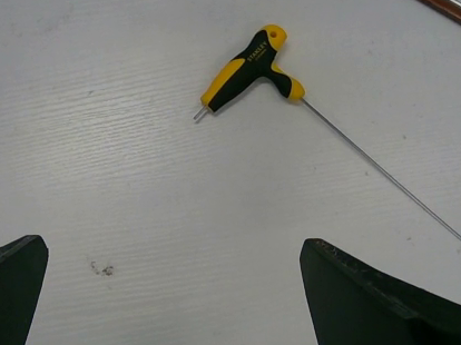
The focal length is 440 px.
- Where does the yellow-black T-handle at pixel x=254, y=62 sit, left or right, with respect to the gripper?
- Right
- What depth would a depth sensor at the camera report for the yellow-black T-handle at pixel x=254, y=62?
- 303 mm
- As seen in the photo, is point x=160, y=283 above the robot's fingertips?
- No
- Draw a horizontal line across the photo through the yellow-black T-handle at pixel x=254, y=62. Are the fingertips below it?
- Yes
